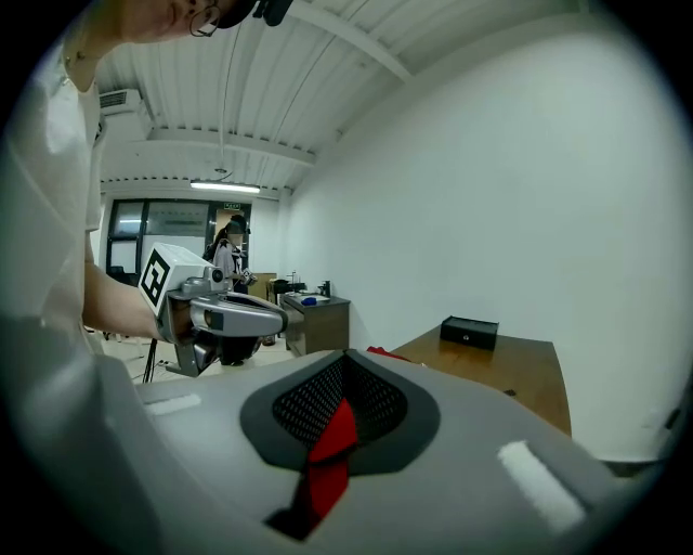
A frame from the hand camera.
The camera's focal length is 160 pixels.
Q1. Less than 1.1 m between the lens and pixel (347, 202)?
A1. Nope

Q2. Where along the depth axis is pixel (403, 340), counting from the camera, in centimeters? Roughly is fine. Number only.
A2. 115

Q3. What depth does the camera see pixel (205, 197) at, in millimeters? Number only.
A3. 3010

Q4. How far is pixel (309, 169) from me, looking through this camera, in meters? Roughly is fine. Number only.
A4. 2.61

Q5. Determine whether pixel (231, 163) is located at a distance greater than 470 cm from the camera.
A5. Nope

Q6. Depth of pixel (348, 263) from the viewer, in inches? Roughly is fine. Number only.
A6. 67

